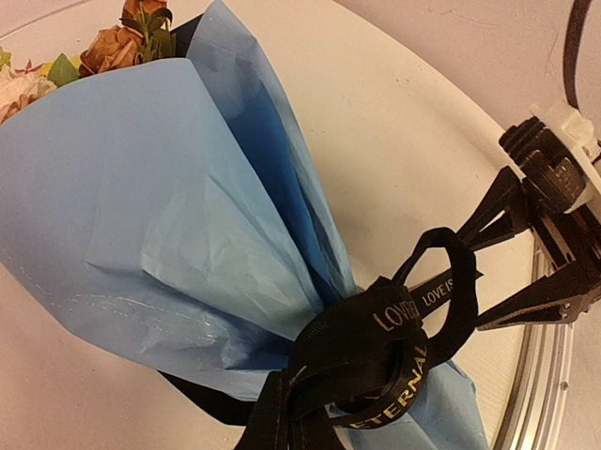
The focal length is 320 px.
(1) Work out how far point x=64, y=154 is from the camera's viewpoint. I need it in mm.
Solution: Depth: 110 mm.
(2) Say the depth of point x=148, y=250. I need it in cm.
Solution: The camera is 10.7 cm from point x=148, y=250.
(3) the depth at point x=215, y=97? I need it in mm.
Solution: Roughly 201 mm from the viewpoint.
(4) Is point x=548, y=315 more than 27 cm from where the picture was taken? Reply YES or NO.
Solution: NO.
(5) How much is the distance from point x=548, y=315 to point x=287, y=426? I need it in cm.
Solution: 19.5 cm
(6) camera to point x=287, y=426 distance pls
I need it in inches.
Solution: 2.6 in, roughly.
